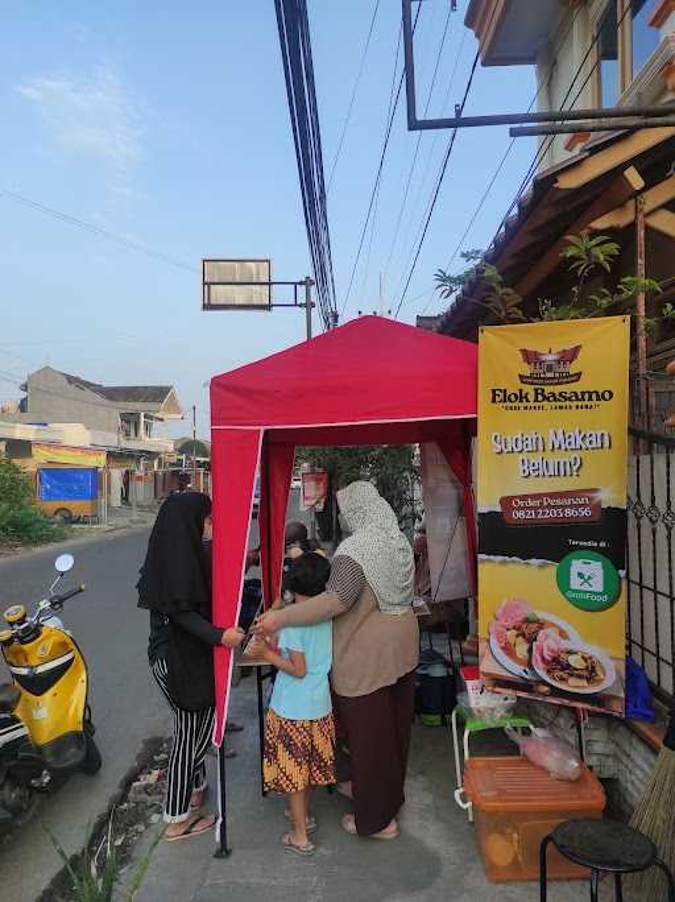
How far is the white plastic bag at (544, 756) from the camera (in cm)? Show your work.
Opposite edges: (507, 727), (580, 774)
Real size ≈ 40.1 cm
Apparent size = √((580 - 507)² + (774 - 727)²) = 87 px
Focal length ≈ 670 px
Depth = focal length · real size / apparent size = 670 · 40.1 / 87 = 308.8 cm
